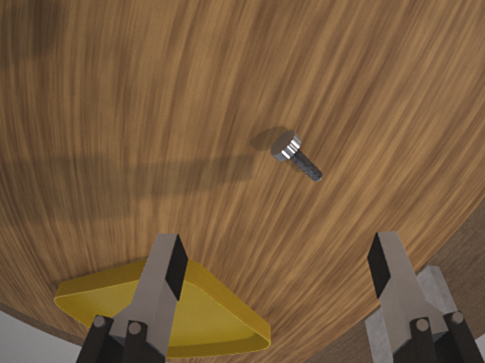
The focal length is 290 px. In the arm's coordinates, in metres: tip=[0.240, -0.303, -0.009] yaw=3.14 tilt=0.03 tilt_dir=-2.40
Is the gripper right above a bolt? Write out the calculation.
Bolt: at (288, 148)
Spot straight below the gripper: (273, 157)
Offset right in the picture ~ 0.008 m
Offset up in the picture ~ 0.017 m
Picture right, in the arm's axes = (cos(yaw), sin(yaw)) = (cos(3.14), sin(3.14)) = (-1.000, 0.002)
Picture up, in the arm's axes = (-sin(yaw), cos(yaw)) = (-0.002, -1.000)
Move = offset right * picture right + offset up * picture up = 0.008 * (-1.000, 0.002) + 0.017 * (-0.002, -1.000) = (-0.008, -0.017) m
New position = tip + move = (0.240, -0.303) + (-0.008, -0.017) = (0.232, -0.320) m
Distance to move = sqrt((-0.008)**2 + (-0.017)**2) = 0.019 m
Lined up (within 0.02 m)? 0.019 < 0.02, so yes
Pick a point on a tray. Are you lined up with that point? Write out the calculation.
Tray: at (192, 313)
Spot straight below the gripper: (273, 157)
Offset right in the picture ~ -0.100 m
Offset up in the picture ~ -0.211 m
Picture right, in the arm's axes = (cos(yaw), sin(yaw)) = (cos(3.14), sin(3.14)) = (-1.000, 0.002)
Picture up, in the arm's axes = (-sin(yaw), cos(yaw)) = (-0.002, -1.000)
Move = offset right * picture right + offset up * picture up = -0.100 * (-1.000, 0.002) + (-0.211) * (-0.002, -1.000) = (0.100, 0.211) m
New position = tip + move = (0.240, -0.303) + (0.100, 0.211) = (0.340, -0.092) m
Distance to move = sqrt(0.100**2 + 0.211**2) = 0.233 m
Lined up (within 0.02 m)? 0.233 >= 0.02, so no
